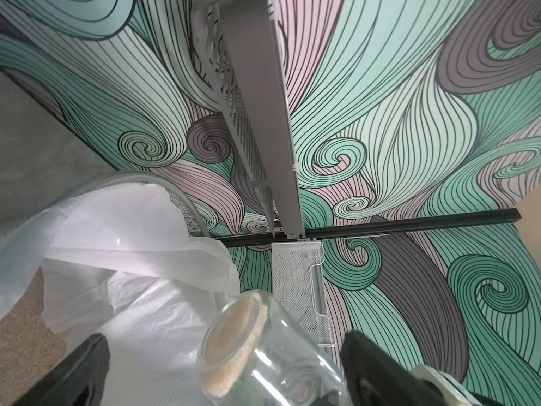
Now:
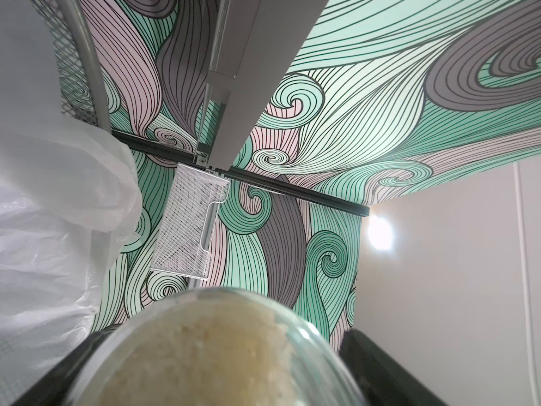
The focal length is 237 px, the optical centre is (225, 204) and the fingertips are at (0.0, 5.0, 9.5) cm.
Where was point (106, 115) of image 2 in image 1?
[205, 229]
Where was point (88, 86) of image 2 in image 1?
[194, 218]
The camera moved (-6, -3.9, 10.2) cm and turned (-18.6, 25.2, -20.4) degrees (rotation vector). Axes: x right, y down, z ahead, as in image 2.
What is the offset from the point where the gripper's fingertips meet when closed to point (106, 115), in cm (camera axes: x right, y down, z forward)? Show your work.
Same point in image 1: (205, 229)
Lens distortion: small, but non-square pixels can throw off triangulation
Depth ≈ 13.6 cm
Right of the camera ≈ -6.8 cm
Down from the camera ≈ -4.8 cm
From the fingertips = (right, down, depth) - fingertips = (-6.8, -4.8, 13.6) - (0.0, 5.0, 9.5) = (-6.8, -9.8, 4.1) cm
Between the fingers? no
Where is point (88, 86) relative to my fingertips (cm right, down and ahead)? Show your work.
Same point in image 1: (194, 218)
Lens distortion: small, but non-square pixels can throw off triangulation
Depth ≈ 11.9 cm
Right of the camera ≈ -6.9 cm
Down from the camera ≈ -5.6 cm
From the fingertips = (right, down, depth) - fingertips = (-6.9, -5.6, 11.9) - (0.0, 5.0, 9.5) = (-6.9, -10.6, 2.4) cm
Between the fingers? no
